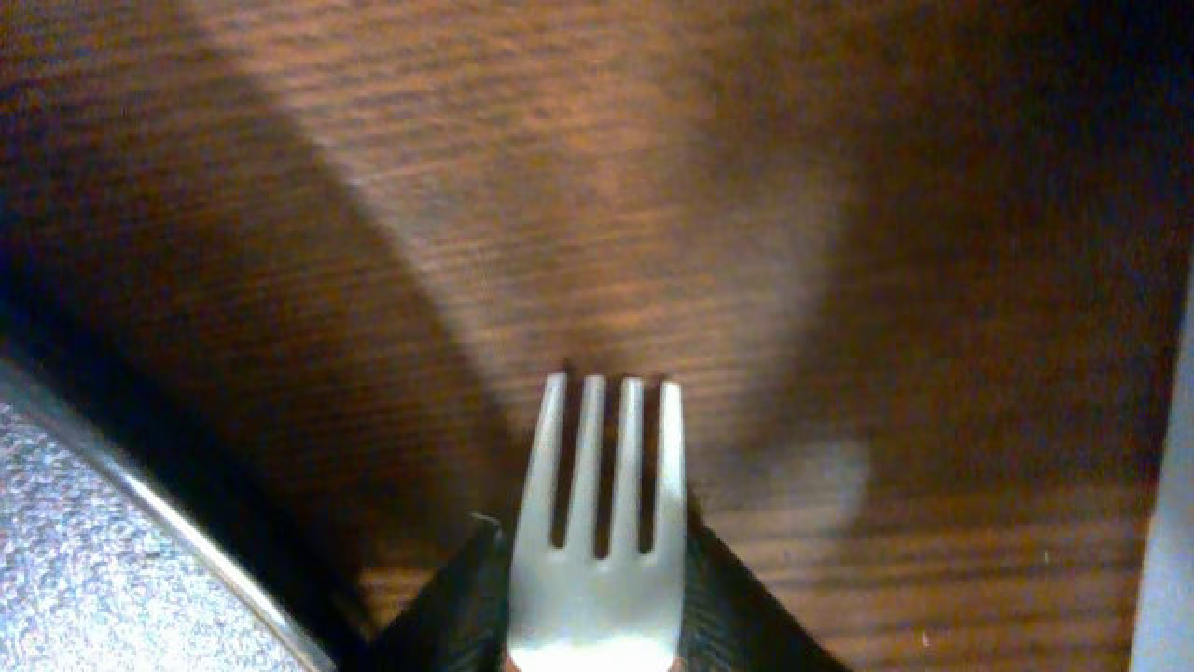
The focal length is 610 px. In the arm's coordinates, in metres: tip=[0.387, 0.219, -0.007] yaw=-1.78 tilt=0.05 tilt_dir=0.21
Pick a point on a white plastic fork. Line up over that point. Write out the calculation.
White plastic fork: at (594, 605)
Where the gripper would land: (590, 557)
Error right in the image: about 0.001 m
Error up in the image: about 0.004 m
Image right, in the arm's axes = (cos(yaw), sin(yaw)) = (cos(-1.78), sin(-1.78)) = (-0.208, -0.978)
Image up, in the arm's axes = (-sin(yaw), cos(yaw)) = (0.978, -0.208)
Move = error right * image right + error up * image up = 0.001 * (-0.208, -0.978) + 0.004 * (0.978, -0.208) = (0.004, -0.002) m
New position = tip + move = (0.387, 0.219) + (0.004, -0.002) = (0.391, 0.217) m
Length of the move = sqrt(0.004^2 + (-0.002)^2) = 0.004 m
Lined up before the move (within 0.02 m)? 0.004 < 0.02, so yes
